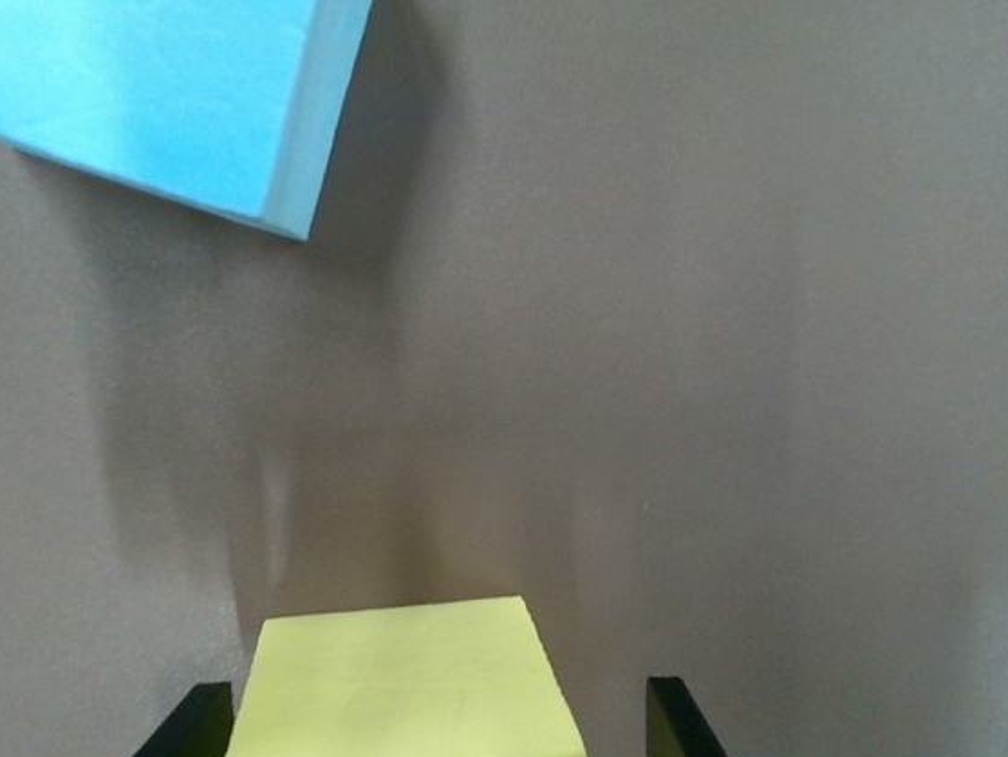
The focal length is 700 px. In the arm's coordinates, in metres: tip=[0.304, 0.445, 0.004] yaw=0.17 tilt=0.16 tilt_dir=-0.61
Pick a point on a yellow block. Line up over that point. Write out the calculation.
Yellow block: pixel (394, 730)
Where the gripper would land: (438, 669)
Offset right in the picture ≈ -0.010 m
Offset up in the picture ≈ 0.019 m (measured parallel to the ground, though from here the point appears below the landing spot)
Picture right, in the arm's axes = (cos(yaw), sin(yaw)) = (cos(0.17), sin(0.17)) = (0.986, 0.169)
Picture up, in the arm's axes = (-sin(yaw), cos(yaw)) = (-0.169, 0.986)
Move = offset right × picture right + offset up × picture up = -0.010 × (0.986, 0.169) + 0.019 × (-0.169, 0.986) = (-0.013, 0.017) m
New position = tip + move = (0.304, 0.445) + (-0.013, 0.017) = (0.291, 0.462) m
Length of the move = √((-0.013)² + 0.017²) = 0.021 m
Lined up to begin with (within 0.02 m)? 0.021 ≥ 0.02, so no
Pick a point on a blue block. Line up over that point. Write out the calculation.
Blue block: pixel (159, 93)
Where the gripper would land: (438, 669)
Offset right in the picture ≈ -0.035 m
Offset up in the picture ≈ 0.118 m
Picture right, in the arm's axes = (cos(yaw), sin(yaw)) = (cos(0.17), sin(0.17)) = (0.986, 0.169)
Picture up, in the arm's axes = (-sin(yaw), cos(yaw)) = (-0.169, 0.986)
Move = offset right × picture right + offset up × picture up = -0.035 × (0.986, 0.169) + 0.118 × (-0.169, 0.986) = (-0.054, 0.110) m
New position = tip + move = (0.304, 0.445) + (-0.054, 0.110) = (0.250, 0.555) m
Length of the move = √((-0.054)² + 0.110²) = 0.123 m
Lined up to begin with (within 0.02 m)? 0.123 ≥ 0.02, so no
